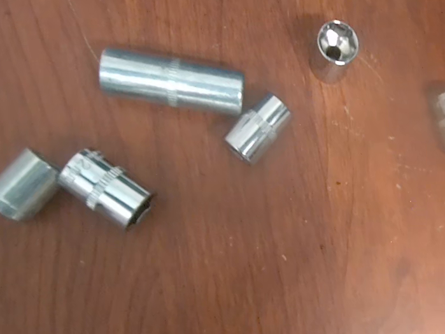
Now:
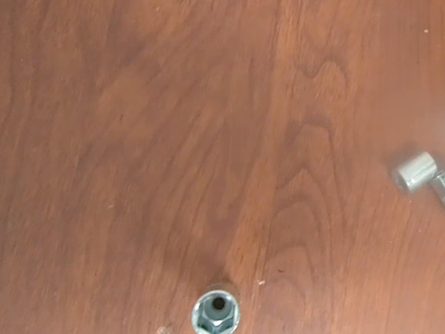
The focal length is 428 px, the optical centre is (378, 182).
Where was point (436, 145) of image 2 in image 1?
[82, 129]
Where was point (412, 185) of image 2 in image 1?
[16, 205]
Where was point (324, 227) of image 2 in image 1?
out of view
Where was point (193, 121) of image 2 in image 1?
out of view
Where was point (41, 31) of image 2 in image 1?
out of view
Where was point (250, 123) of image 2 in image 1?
out of view
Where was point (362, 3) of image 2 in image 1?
out of view
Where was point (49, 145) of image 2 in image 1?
out of view
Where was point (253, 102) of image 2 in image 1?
out of view
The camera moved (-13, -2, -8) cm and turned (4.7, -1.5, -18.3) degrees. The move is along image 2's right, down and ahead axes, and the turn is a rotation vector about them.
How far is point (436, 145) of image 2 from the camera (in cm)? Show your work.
Same point in image 1: (82, 129)
Lens distortion: small
Corrected for the turn = (82, 129) rotated by (-4.7, 1.5, 18.3) degrees = (127, 79)
Parallax in x = 127 - 436 = -309 px
Pixels from centre = 127 - 378 = -251 px
Depth = (focal length × move right - pixels from centre × move ahead) / parallax = (428 × (-13) - (-251) × (-8)) / (-309) = (-5564 - 2008) / (-309) = -7572 / (-309) = 24.5 cm
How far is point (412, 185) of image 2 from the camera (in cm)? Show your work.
Same point in image 1: (16, 205)
Lens distortion: small
Corrected for the turn = (16, 205) rotated by (-4.7, 1.5, 18.3) degrees = (41, 128)
Parallax in x = 41 - 412 = -371 px
Pixels from centre = 41 - 378 = -337 px
Depth = (focal length × move right - pixels from centre × move ahead) / parallax = (428 × (-13) - (-337) × (-8)) / (-371) = (-5564 - 2696) / (-371) = -8260 / (-371) = 22.3 cm
